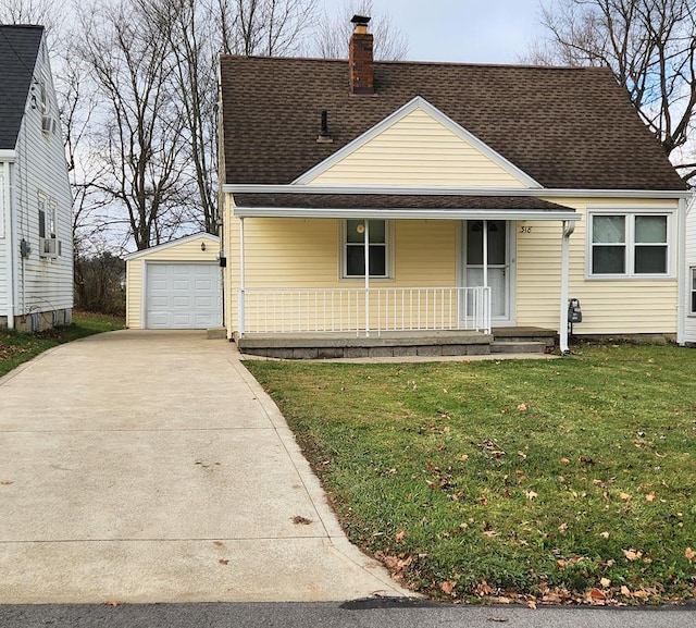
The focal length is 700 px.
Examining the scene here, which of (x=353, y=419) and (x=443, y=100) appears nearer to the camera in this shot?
(x=353, y=419)

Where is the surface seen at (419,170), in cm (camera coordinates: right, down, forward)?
(142, -285, 1395)

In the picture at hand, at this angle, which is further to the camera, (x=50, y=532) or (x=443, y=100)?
(x=443, y=100)

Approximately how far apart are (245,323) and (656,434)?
8522 mm

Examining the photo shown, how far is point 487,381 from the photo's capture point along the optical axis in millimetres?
9219

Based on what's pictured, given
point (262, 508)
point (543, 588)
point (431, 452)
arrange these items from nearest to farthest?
point (543, 588), point (262, 508), point (431, 452)

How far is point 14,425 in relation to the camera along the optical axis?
6527 millimetres

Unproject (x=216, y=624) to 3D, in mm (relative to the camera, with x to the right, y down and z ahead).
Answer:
(-577, 1365, 3092)

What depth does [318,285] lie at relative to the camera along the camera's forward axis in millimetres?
13555

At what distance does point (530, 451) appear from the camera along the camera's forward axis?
5.76m

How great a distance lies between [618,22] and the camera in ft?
86.9

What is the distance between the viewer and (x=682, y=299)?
48.3 ft

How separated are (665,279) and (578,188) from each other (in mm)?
2711

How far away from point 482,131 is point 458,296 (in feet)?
12.8

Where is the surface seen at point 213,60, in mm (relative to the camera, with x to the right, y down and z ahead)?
(-5682, -10721, 29703)

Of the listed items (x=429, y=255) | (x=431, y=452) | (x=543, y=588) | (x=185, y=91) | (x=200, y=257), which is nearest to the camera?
(x=543, y=588)

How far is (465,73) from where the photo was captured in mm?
16438

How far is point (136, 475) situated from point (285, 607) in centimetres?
228

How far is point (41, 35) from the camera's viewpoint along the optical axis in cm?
1697

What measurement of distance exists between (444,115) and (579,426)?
880 centimetres

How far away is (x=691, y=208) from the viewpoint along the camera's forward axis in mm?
23125

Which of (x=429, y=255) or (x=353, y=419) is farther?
(x=429, y=255)

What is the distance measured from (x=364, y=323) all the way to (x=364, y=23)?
6.74 m
